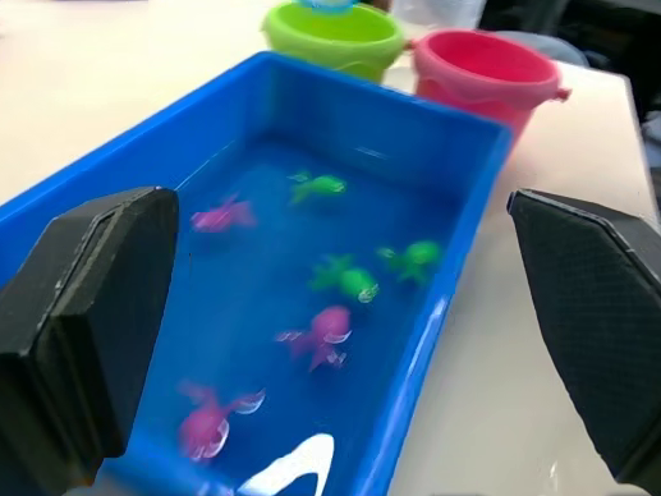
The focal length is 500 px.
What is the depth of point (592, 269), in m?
0.072
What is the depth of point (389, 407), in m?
0.165
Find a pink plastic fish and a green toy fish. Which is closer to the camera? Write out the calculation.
Pink plastic fish: pixel (330, 331), depth ≈ 24.9 cm
Green toy fish: pixel (327, 184), depth ≈ 35.6 cm
Depths: 24.9 < 35.6
Closer: pink plastic fish
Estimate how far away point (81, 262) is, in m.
0.063
